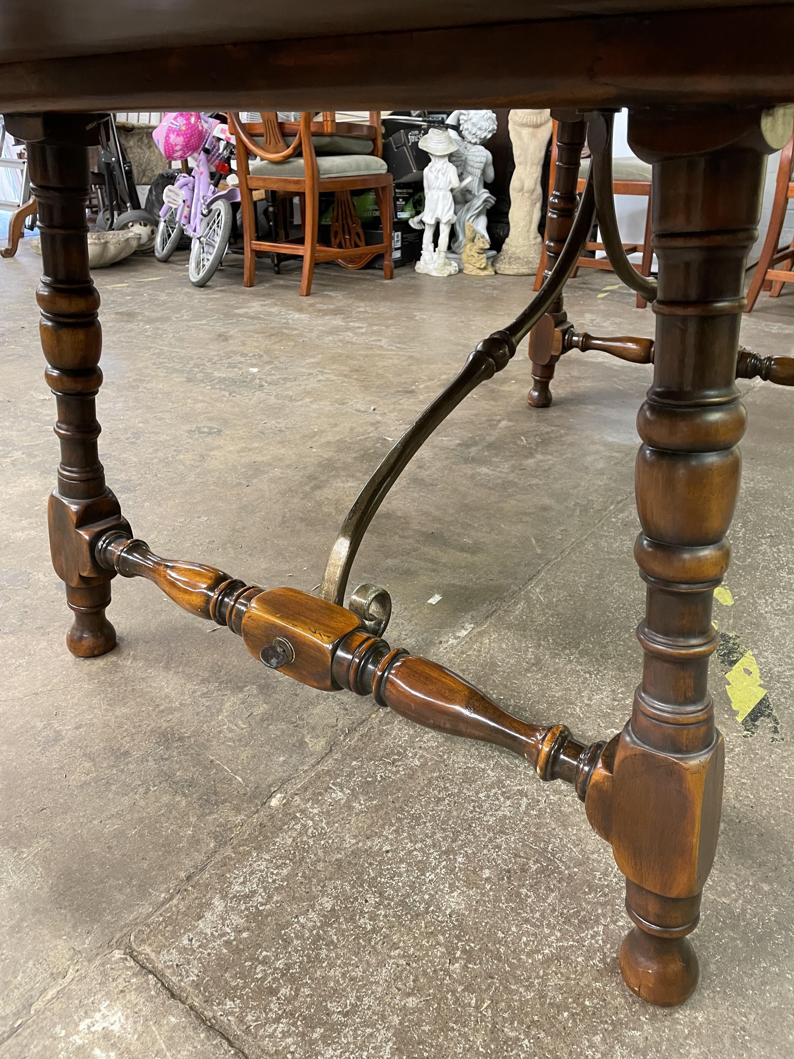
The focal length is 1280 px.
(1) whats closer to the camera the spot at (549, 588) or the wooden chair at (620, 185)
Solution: the spot at (549, 588)
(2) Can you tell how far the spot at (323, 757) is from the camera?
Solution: 2.64 metres
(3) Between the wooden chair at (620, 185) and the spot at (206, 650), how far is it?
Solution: 2.93 metres
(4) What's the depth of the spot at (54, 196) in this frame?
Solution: 2.61 metres
